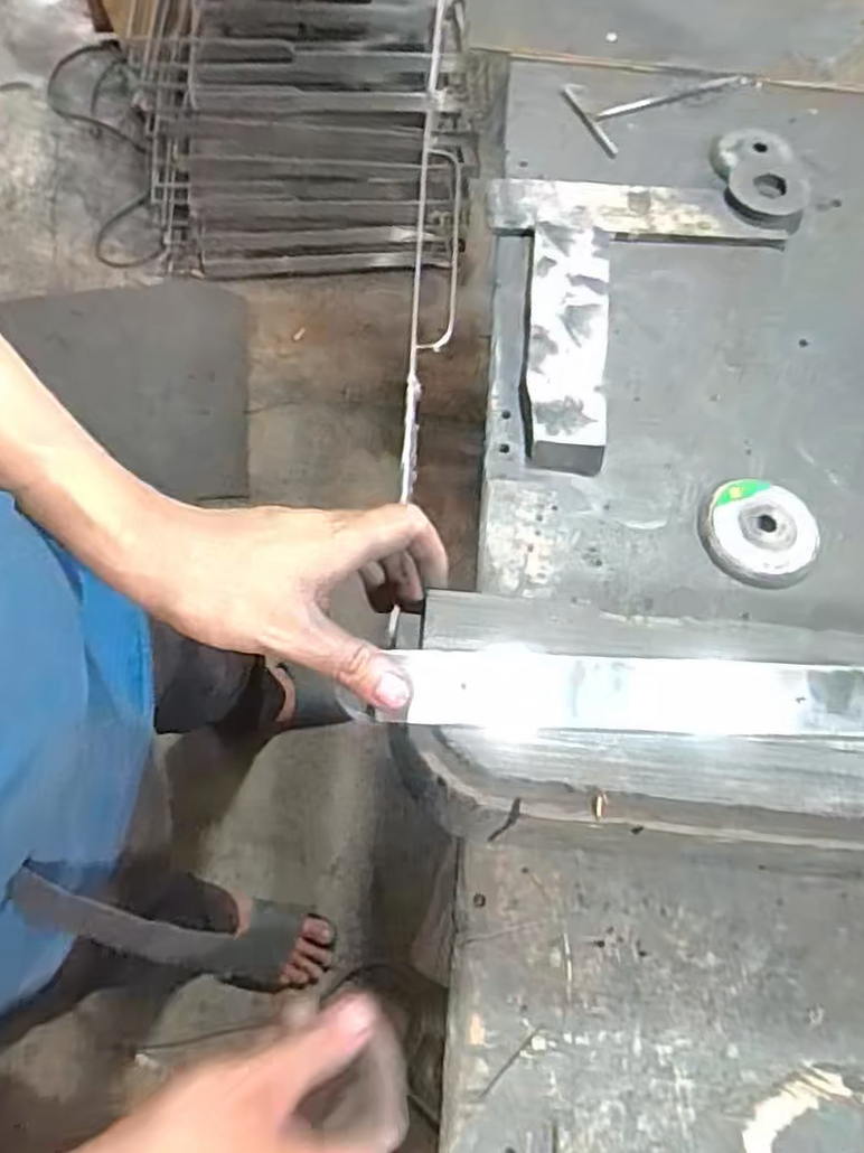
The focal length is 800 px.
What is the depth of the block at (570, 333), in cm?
63.8
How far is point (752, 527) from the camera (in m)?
0.569
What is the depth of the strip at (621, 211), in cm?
70.4
